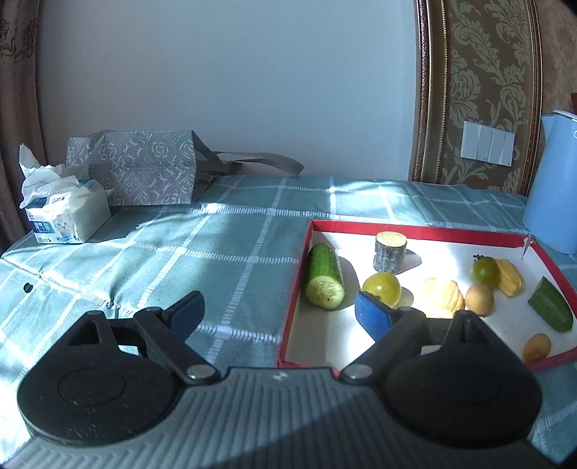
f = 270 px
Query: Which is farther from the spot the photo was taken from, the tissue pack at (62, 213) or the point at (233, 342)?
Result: the tissue pack at (62, 213)
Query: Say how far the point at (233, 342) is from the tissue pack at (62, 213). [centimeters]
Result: approximately 31.5 centimetres
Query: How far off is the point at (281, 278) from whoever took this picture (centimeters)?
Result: approximately 26.7 centimetres
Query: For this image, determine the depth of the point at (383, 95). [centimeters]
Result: approximately 53.5 centimetres
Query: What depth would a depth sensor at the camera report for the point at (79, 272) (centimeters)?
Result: approximately 26.8 centimetres
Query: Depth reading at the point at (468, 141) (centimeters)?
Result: approximately 49.4 centimetres
